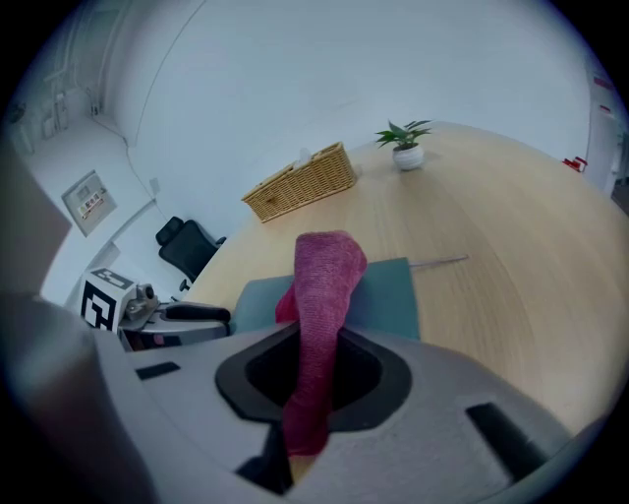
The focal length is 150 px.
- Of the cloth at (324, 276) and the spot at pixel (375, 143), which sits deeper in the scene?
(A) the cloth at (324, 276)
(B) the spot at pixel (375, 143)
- B
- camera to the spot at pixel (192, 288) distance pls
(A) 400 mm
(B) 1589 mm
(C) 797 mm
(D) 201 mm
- A
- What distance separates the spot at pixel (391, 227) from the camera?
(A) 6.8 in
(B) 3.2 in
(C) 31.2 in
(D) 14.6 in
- A
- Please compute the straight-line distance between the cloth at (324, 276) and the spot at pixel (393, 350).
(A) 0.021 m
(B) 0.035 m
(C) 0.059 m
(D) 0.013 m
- C
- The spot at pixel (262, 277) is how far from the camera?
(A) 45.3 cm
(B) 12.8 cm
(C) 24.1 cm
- C
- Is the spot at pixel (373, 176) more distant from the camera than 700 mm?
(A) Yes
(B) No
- B
